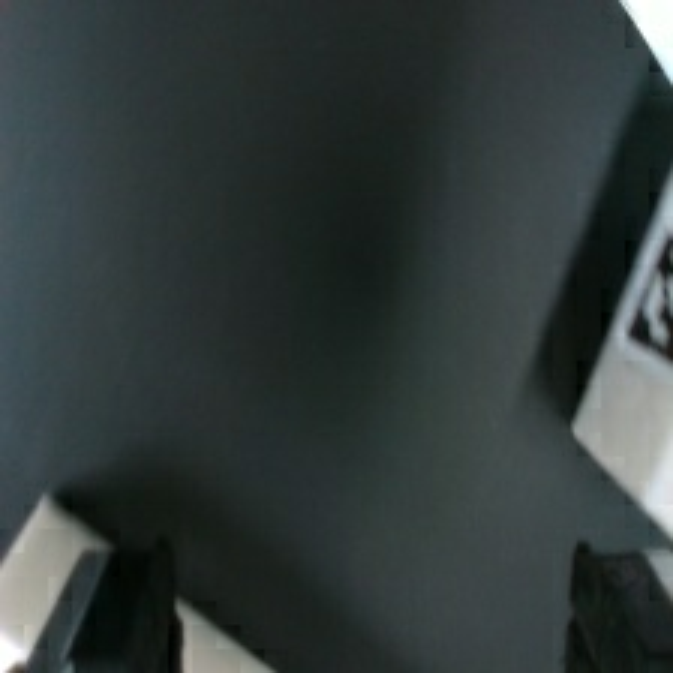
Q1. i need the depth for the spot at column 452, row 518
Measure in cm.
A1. Around 14.2 cm.

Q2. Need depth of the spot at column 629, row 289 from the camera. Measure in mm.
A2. The spot at column 629, row 289 sits about 139 mm away.

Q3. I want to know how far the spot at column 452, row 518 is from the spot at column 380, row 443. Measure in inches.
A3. The distance is about 1.0 in.

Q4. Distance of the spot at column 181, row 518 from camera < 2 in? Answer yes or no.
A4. no

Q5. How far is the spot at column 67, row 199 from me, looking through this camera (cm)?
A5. It's roughly 11.6 cm from the lens.

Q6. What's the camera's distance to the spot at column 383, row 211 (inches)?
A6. Depth: 5.0 in.

